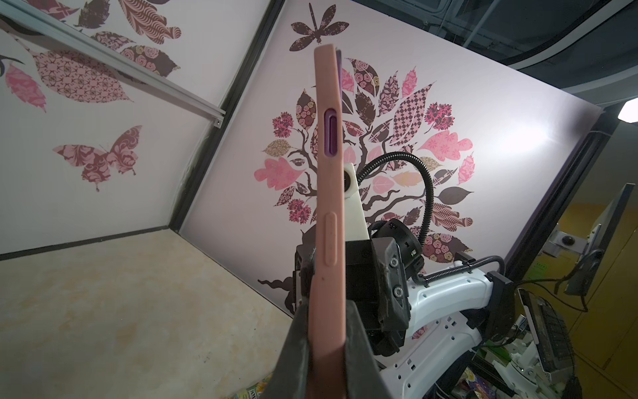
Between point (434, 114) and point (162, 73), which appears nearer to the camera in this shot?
point (162, 73)

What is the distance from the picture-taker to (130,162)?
626mm

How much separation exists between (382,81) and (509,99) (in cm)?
37.3

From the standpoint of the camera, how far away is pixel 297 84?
787 mm

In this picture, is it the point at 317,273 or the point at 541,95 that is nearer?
the point at 317,273

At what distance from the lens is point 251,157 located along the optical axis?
81.4 centimetres

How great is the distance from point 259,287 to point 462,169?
76.9cm

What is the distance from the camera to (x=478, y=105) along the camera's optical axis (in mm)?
677

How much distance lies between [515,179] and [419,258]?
59.1 centimetres

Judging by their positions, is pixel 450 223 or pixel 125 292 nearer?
pixel 125 292

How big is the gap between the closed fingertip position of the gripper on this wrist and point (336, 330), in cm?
2.7

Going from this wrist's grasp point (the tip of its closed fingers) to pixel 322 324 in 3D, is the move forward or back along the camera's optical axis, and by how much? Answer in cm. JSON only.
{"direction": "back", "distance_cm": 2.4}

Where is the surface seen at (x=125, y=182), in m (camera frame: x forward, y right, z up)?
(0.637, -0.564, 0.022)

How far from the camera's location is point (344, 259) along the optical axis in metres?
0.08

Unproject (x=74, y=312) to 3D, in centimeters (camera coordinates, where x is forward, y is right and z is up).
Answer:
(40.9, -45.4, -21.0)

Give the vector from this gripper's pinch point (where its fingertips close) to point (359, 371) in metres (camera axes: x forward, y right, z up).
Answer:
(-0.034, 0.011, 0.006)

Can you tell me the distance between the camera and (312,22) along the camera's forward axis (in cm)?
78.3

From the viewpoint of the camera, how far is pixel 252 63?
802 millimetres

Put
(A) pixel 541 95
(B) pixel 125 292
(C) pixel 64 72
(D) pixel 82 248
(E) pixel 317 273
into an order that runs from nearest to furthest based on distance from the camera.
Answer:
(E) pixel 317 273
(C) pixel 64 72
(B) pixel 125 292
(D) pixel 82 248
(A) pixel 541 95

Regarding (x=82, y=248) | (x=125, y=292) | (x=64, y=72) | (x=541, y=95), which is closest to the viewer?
(x=64, y=72)

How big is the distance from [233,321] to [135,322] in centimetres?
20.3

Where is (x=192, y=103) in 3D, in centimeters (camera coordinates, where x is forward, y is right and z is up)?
(66.7, -38.8, 24.2)

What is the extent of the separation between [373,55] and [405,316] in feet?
2.53

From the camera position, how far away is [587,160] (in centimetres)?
60.2

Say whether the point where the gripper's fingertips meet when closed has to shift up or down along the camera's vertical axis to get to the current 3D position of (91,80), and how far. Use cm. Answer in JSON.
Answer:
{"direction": "up", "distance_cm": 26.5}

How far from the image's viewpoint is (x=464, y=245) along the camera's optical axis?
67.9 centimetres

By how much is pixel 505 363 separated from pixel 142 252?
1.65 m
